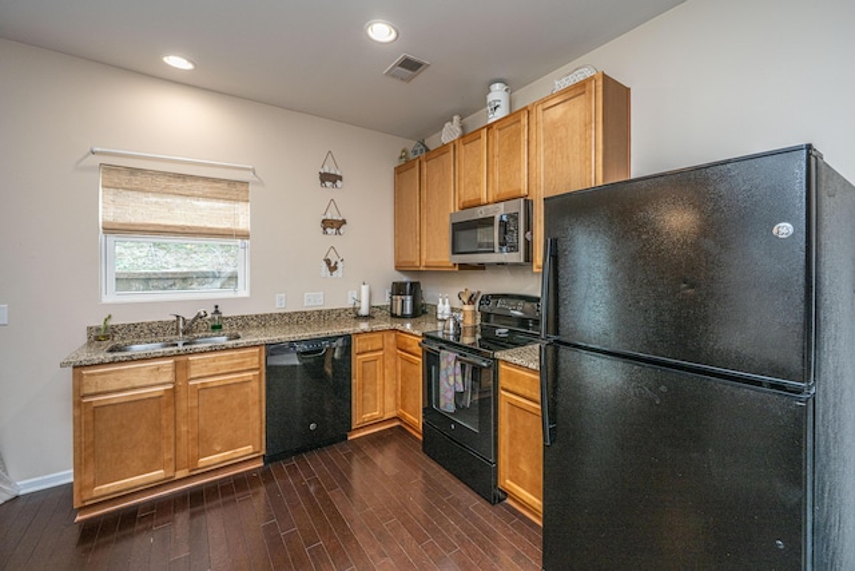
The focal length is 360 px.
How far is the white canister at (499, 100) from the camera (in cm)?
262.1
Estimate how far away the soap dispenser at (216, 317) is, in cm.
282.6
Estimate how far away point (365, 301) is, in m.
3.465
